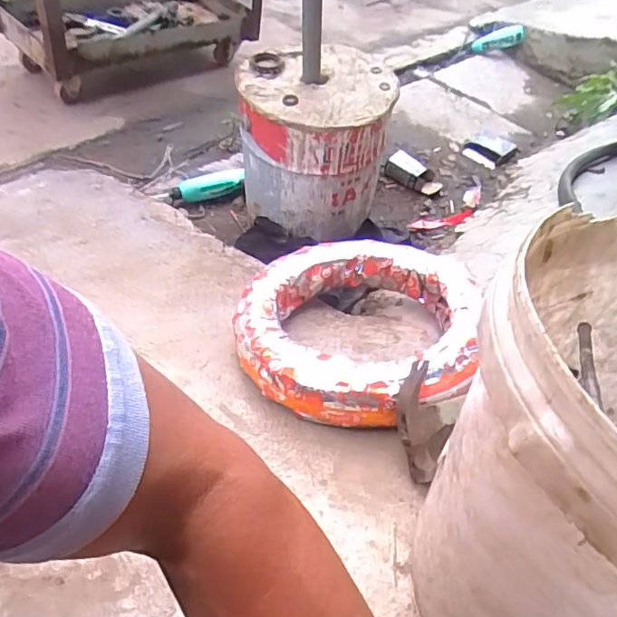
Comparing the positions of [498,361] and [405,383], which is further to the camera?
[405,383]

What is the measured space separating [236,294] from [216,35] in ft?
3.89

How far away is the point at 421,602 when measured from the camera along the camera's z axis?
1.675ft

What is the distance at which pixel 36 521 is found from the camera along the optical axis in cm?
20.8

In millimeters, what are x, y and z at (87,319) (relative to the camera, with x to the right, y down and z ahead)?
(-99, 5, 248)

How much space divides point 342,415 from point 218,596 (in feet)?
1.31

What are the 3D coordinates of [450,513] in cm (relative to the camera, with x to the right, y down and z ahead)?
(11.2, 16.2, 43.9)

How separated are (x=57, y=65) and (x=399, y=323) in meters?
1.09

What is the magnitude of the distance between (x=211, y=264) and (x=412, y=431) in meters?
0.51

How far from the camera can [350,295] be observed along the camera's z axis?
1.04 m

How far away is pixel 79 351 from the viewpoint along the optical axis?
0.23 meters

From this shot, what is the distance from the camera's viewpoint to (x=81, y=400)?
22.0cm

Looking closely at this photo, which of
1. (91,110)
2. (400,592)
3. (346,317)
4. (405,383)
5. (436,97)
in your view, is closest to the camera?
(400,592)

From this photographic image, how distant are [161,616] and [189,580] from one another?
31.0cm

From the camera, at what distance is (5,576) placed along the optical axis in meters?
0.55

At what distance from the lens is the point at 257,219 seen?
112.4cm

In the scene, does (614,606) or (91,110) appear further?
(91,110)

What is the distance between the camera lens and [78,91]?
1.47m

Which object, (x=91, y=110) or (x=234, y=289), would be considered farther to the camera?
(x=91, y=110)

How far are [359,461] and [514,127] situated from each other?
169.4 cm

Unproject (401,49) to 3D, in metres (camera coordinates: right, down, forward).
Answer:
(0.381, -1.057, 2.270)

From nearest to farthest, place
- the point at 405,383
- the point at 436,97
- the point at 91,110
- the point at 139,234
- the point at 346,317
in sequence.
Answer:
the point at 405,383 → the point at 346,317 → the point at 139,234 → the point at 91,110 → the point at 436,97

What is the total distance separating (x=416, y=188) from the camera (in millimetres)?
1470
